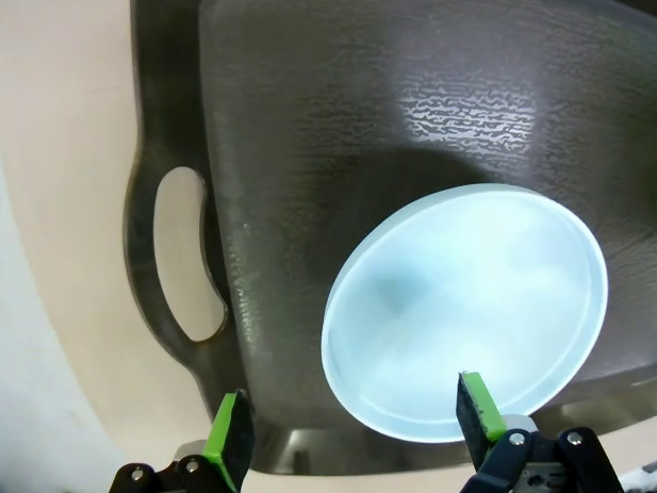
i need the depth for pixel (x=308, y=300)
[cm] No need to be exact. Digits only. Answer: 18
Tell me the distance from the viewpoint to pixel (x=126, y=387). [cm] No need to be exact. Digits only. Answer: 20
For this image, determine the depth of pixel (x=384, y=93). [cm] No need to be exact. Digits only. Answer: 15
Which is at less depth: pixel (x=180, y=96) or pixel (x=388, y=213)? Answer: pixel (x=180, y=96)
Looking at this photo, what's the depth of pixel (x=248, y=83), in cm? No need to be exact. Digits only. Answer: 14
